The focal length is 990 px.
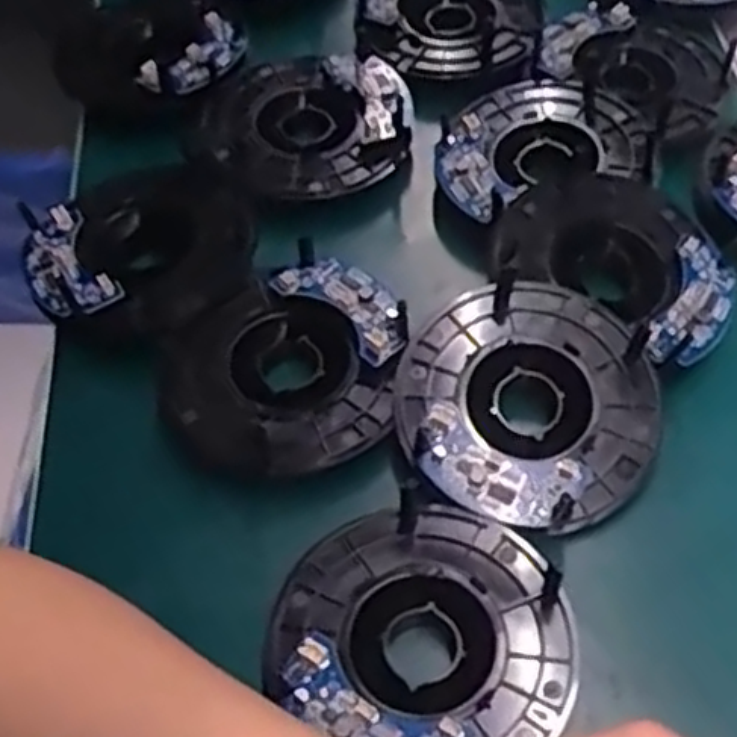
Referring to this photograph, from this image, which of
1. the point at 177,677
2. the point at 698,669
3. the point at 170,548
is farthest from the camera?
the point at 170,548

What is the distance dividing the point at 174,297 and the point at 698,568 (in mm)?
241

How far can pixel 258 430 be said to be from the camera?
363mm

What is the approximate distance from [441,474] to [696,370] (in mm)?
119

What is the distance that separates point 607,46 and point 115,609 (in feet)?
1.223

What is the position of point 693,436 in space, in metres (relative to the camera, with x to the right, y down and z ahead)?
(0.128, 0.027, 0.389)

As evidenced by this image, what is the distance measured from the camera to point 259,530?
0.404 metres

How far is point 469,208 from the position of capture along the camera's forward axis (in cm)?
45.0

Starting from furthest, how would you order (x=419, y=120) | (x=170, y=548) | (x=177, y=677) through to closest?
1. (x=419, y=120)
2. (x=170, y=548)
3. (x=177, y=677)

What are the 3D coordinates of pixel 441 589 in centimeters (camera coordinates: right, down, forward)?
(2.6, 7.8, 34.9)

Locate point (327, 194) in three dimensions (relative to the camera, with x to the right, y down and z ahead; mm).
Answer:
(-19, -82, 471)

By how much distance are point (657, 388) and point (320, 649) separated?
0.171m

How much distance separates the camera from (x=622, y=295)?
0.431 m

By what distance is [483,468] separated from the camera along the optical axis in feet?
1.214

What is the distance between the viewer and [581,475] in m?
0.372

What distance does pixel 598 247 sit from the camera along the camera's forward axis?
433 millimetres

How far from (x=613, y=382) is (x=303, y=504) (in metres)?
0.133

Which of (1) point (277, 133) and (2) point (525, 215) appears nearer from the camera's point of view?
(2) point (525, 215)

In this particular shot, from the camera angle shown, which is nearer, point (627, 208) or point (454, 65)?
point (627, 208)

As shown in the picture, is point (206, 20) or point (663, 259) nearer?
point (663, 259)

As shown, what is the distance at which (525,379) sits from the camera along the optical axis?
396mm

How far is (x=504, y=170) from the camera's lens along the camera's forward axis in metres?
0.467

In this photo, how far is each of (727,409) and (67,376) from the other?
0.279 m
